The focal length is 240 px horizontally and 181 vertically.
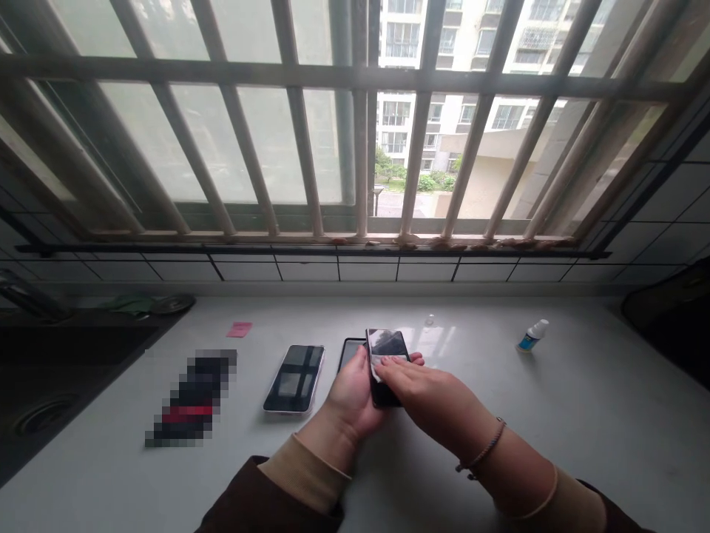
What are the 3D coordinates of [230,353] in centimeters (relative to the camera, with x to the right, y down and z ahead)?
(-23.5, 22.1, 47.5)

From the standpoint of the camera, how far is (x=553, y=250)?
538 mm

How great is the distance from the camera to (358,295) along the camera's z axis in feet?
2.095

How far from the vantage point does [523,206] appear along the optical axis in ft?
2.399

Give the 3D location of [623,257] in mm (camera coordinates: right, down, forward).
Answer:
(676, -30, 538)

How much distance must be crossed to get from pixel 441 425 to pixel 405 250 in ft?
1.377

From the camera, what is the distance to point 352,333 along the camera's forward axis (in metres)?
0.521

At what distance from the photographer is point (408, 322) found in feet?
1.798

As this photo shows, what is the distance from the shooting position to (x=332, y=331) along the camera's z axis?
52.6 cm

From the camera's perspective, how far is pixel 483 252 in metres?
0.554

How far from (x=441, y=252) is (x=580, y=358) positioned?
397 mm

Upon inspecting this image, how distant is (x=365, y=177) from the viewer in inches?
18.50

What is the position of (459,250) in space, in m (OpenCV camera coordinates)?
(0.255, -0.050, 0.555)

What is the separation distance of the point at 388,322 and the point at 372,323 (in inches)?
1.51

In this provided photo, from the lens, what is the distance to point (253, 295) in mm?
678
